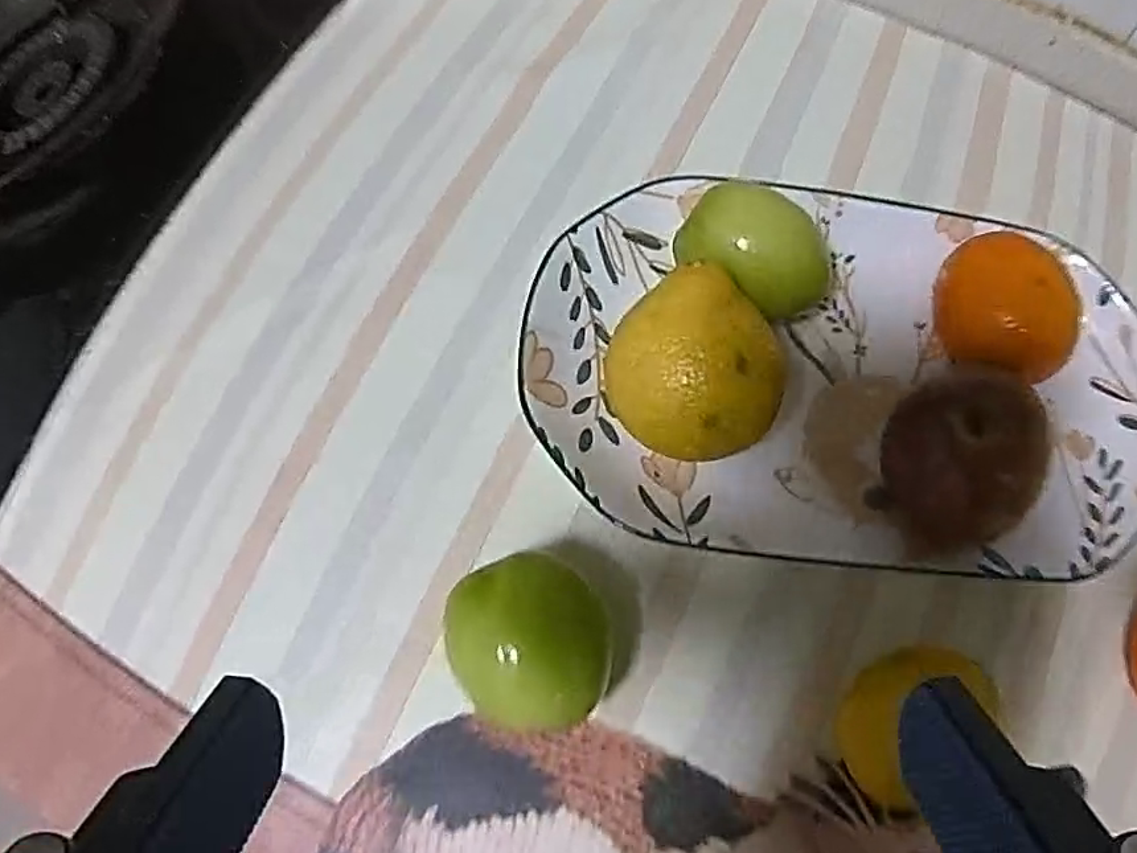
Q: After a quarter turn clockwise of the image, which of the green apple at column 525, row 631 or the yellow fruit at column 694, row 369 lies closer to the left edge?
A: the green apple
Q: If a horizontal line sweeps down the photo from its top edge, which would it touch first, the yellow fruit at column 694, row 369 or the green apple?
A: the yellow fruit
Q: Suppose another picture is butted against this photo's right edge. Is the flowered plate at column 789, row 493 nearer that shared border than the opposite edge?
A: yes
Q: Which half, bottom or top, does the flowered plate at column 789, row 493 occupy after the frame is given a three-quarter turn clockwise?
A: top
